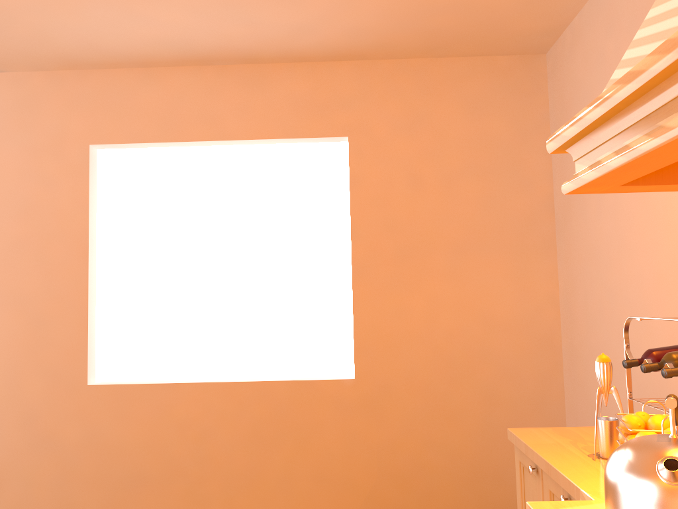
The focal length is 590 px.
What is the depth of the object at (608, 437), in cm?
163.4
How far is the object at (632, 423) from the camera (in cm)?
146.1
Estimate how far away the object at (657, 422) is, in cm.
142.9
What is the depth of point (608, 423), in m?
1.611
